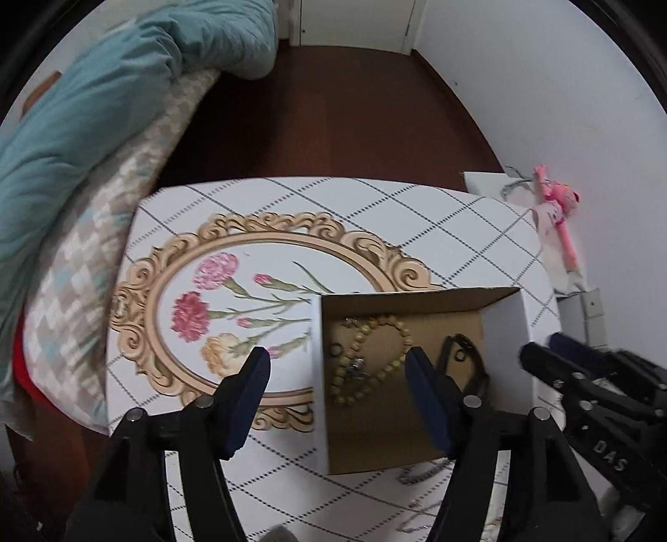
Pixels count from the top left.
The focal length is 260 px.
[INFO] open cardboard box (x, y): (506, 333)
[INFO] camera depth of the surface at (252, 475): 17.3 cm.
